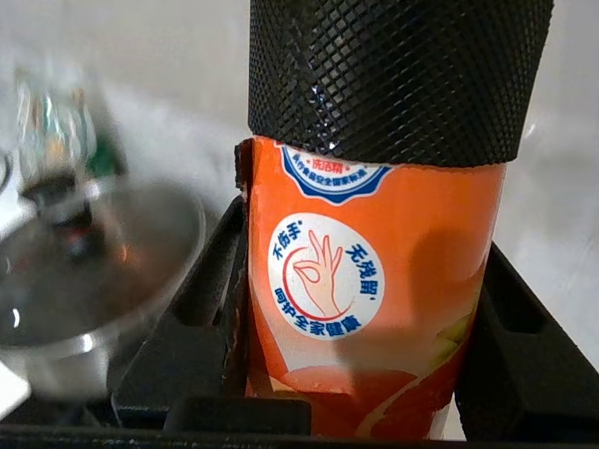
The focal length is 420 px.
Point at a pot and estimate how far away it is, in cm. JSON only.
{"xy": [69, 290], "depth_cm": 41.3}
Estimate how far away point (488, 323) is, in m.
0.089
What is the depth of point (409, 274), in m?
0.078
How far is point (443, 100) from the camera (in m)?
0.068
